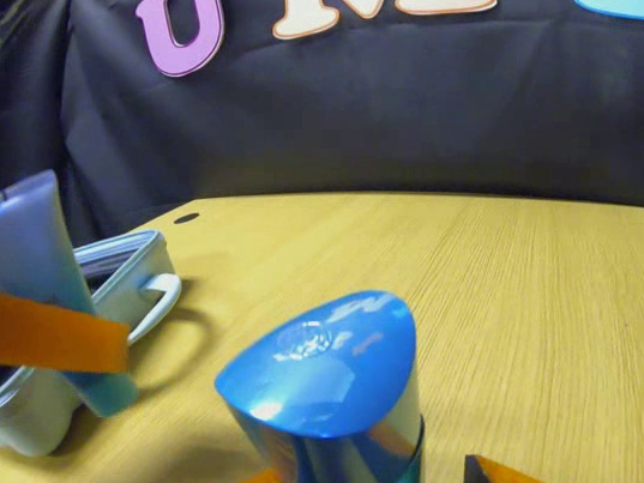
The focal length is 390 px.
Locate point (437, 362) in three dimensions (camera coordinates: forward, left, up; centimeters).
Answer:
(24.6, -7.9, -9.4)

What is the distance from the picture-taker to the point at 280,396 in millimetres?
65

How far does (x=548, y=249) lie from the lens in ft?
1.217

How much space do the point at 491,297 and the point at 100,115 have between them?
3.748ft

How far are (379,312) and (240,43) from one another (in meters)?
0.762

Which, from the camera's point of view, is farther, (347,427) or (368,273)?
(368,273)

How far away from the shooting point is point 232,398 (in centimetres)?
6.7

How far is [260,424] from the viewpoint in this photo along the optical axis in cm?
6.2

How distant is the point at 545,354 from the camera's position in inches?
8.86

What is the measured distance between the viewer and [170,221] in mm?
833

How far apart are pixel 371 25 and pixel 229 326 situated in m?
0.553

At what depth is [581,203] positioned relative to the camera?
0.492 meters

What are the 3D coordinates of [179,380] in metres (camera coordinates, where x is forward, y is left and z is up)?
(0.287, 0.123, -0.124)

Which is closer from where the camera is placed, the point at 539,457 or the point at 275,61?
the point at 539,457

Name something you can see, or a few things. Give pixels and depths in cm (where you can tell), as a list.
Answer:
- upright teal bottle (343,412): 6.0 cm
- suitcase (19,412)
- tube (25,245)

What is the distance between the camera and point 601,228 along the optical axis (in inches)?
15.62

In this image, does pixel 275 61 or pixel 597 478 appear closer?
pixel 597 478

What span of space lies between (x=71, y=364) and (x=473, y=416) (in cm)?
21.2
